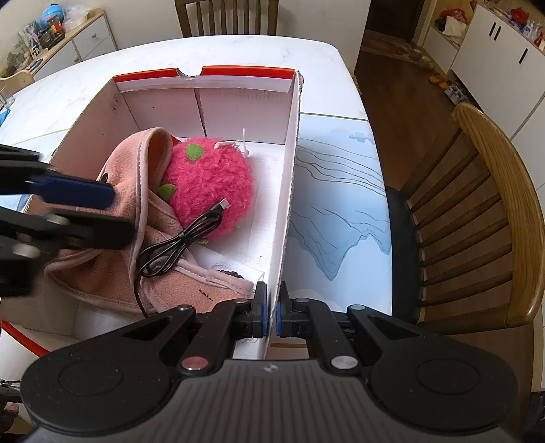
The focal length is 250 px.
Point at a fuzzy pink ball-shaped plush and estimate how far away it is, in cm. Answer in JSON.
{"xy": [205, 174], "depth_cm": 18.7}
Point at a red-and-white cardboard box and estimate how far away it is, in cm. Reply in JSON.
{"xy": [248, 103], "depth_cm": 22.8}
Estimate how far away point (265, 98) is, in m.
0.22
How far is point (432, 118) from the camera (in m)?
1.43
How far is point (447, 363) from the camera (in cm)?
4.7
